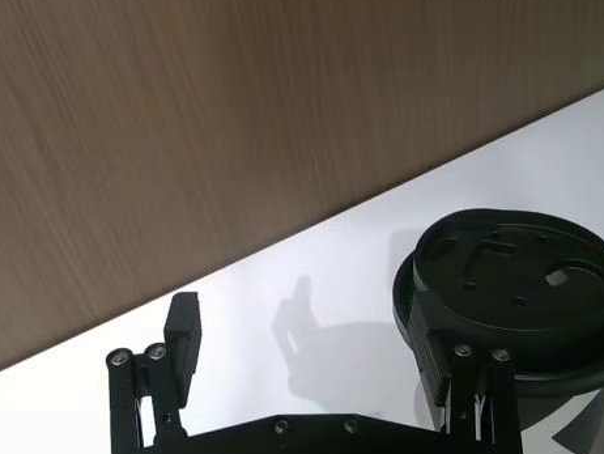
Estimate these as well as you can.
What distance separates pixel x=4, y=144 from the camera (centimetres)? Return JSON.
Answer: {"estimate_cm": 29.9}
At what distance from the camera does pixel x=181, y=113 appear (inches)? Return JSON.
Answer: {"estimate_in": 13.5}
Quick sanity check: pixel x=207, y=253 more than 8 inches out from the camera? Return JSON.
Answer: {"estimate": true}
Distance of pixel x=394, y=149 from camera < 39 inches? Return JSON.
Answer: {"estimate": true}
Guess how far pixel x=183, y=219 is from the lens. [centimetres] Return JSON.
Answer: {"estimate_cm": 37.7}
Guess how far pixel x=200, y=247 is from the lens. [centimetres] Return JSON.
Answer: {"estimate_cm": 39.4}
